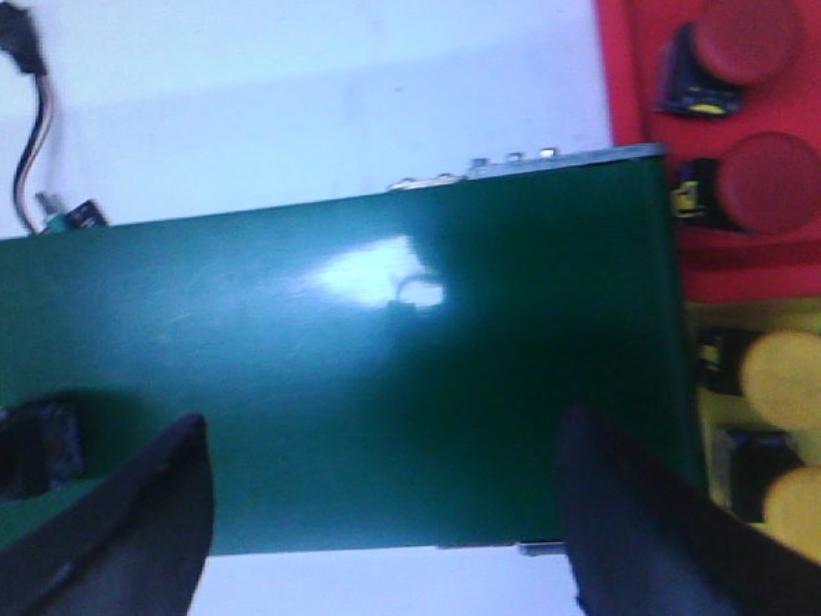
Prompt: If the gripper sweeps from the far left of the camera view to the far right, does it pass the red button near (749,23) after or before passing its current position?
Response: after

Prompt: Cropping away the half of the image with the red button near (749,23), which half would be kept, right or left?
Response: left

